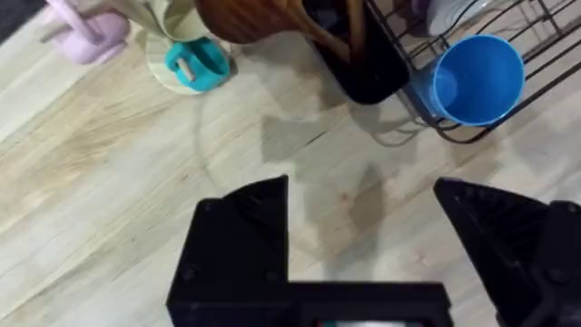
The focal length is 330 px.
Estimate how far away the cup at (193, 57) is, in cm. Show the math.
Actual span: about 5.4 cm
Edges: (181, 43), (218, 84)
Span in the image = sqrt((218 - 181)^2 + (84 - 43)^2) = 55 px
Depth = focal length * actual span / span in the image = 330 * 5.4 / 55 = 32.4 cm
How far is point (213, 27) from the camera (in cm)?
20.4
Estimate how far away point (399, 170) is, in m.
0.418
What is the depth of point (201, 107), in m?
0.412
